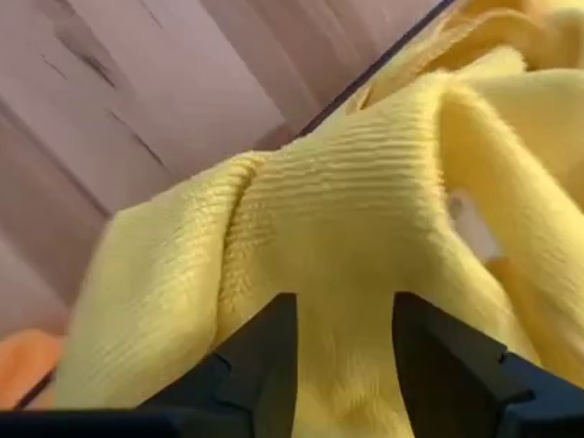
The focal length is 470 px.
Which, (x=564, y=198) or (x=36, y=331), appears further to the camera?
(x=36, y=331)

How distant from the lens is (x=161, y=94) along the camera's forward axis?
20.8 centimetres

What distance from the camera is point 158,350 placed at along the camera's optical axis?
96mm

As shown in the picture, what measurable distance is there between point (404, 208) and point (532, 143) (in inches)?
1.57

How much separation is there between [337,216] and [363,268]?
0.044 ft

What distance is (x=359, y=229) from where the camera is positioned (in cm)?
10.3

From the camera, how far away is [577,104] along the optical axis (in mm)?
106

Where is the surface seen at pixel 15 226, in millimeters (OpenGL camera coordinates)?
(-123, -3, -211)

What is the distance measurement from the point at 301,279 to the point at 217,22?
14.2 centimetres

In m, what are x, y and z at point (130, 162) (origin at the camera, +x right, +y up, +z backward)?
(-0.071, 0.025, -0.211)

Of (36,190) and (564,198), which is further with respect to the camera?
(36,190)

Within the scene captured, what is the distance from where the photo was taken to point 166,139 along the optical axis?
0.693 ft

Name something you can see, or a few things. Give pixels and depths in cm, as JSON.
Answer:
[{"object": "yellow towel", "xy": [346, 312], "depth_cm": 11.1}]

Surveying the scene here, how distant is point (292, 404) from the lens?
0.293ft

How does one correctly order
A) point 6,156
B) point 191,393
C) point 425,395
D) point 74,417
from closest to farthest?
1. point 74,417
2. point 191,393
3. point 425,395
4. point 6,156

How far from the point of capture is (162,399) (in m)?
0.06

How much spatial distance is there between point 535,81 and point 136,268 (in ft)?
0.34

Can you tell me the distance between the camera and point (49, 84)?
0.669 ft
